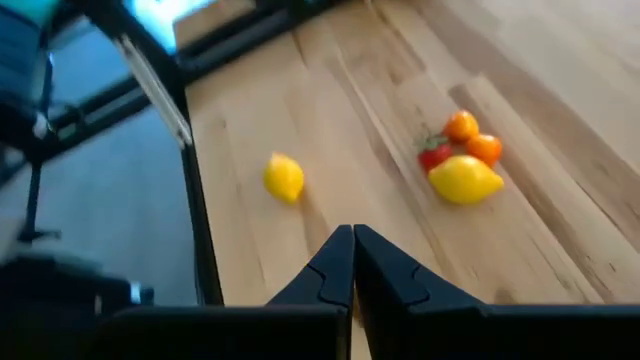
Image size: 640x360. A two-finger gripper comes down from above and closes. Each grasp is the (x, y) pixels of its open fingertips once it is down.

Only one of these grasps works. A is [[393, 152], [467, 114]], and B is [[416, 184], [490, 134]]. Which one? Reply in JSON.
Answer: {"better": "B", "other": "slips"}

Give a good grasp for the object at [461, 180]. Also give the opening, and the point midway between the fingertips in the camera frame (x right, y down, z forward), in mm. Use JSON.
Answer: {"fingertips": [[409, 158], [506, 169]], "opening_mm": 90, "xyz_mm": [127, -16, 317]}

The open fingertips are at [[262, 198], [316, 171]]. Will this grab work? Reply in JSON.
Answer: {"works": true}

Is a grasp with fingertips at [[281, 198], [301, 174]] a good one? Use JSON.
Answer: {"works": false, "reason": "too_narrow"}

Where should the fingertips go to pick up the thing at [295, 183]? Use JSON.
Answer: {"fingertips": [[268, 205], [309, 164]]}

